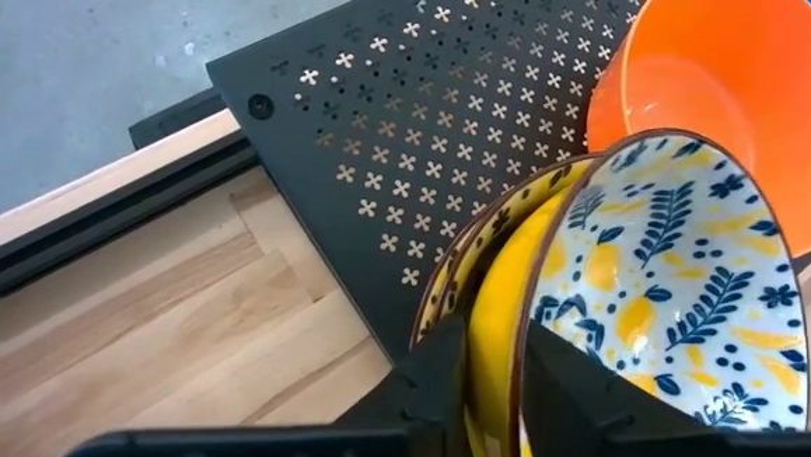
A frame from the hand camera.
The orange bowl located at (730, 69): left or right of the hand? right
How far is the orange bowl located at (730, 69) in front of your fingers, counting only the direction they point? about 131 millimetres
The patterned bowl located at (661, 288) — how far ahead of the fingertips along the approach axis? about 42 millimetres
What side-to-side motion aligns the claw with the patterned bowl located at (661, 288)? 60 millimetres right
wrist camera vertical offset from the gripper's centerline to the orange bowl located at (730, 69) 66 millimetres up
